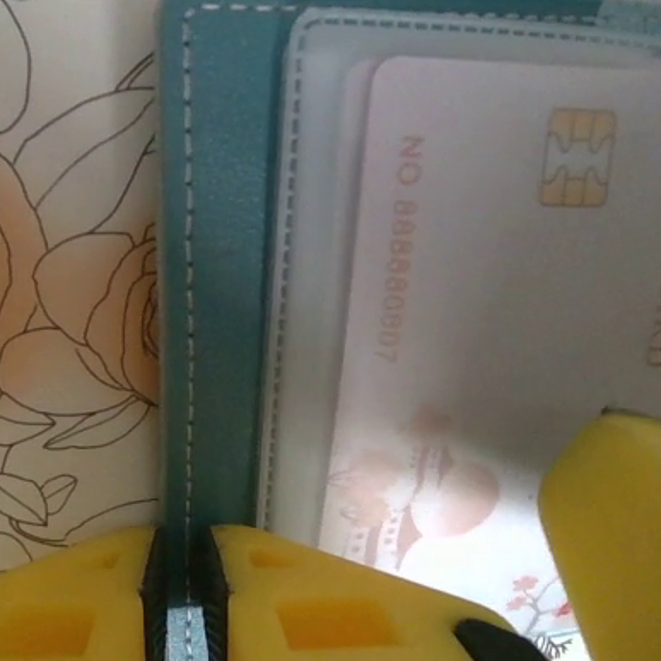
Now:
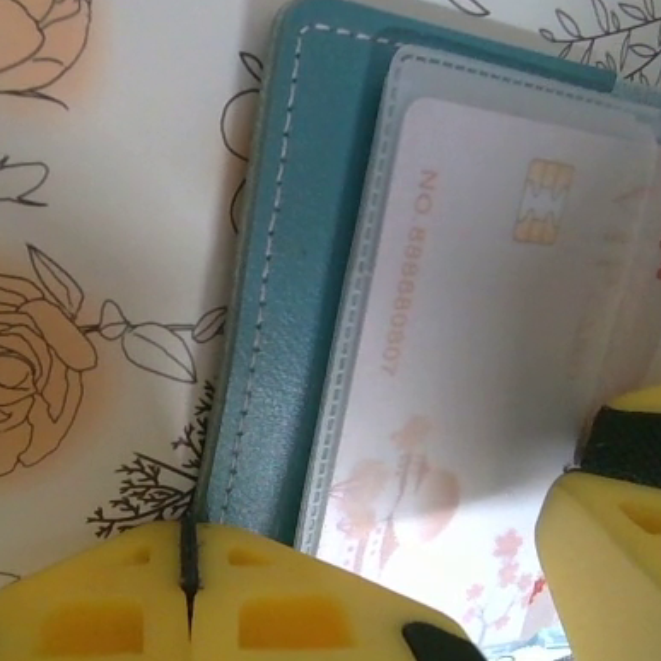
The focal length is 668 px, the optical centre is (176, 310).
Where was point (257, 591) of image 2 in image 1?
on the gripper
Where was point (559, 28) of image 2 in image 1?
out of view
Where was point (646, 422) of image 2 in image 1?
moved
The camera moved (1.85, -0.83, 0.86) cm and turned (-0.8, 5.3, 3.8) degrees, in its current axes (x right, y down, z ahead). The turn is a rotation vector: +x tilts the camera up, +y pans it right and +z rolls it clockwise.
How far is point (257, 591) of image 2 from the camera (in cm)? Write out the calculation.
Match in image 1: it moves with the camera, so can't triangulate
Depth ~ 7.0 cm
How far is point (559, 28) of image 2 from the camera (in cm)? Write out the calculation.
Match in image 1: out of view, so can't triangulate
Depth ~ 9.7 cm
